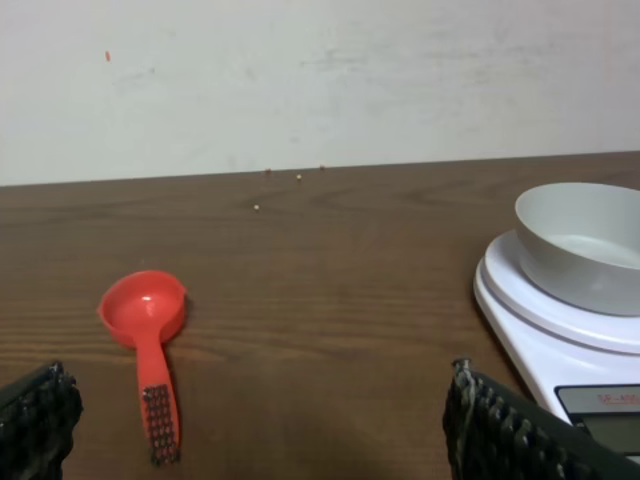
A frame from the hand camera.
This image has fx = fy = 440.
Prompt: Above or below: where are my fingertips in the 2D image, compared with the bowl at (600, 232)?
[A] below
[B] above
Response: [A] below

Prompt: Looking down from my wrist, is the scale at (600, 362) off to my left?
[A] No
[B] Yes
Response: [A] No

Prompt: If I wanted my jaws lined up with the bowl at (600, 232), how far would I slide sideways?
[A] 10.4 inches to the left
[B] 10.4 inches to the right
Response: [B] 10.4 inches to the right

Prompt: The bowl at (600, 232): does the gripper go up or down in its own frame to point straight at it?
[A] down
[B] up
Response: [A] down

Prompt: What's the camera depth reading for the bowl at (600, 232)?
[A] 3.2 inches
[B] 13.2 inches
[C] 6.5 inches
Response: [B] 13.2 inches

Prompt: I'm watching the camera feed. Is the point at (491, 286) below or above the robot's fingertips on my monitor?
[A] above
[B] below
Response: [A] above

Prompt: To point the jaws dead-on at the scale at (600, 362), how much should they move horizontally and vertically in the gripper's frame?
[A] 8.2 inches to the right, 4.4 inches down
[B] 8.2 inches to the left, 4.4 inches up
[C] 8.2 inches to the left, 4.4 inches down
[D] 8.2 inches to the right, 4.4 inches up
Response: [A] 8.2 inches to the right, 4.4 inches down

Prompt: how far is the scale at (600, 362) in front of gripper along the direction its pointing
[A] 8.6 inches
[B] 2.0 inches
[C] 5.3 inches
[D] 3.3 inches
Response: [C] 5.3 inches

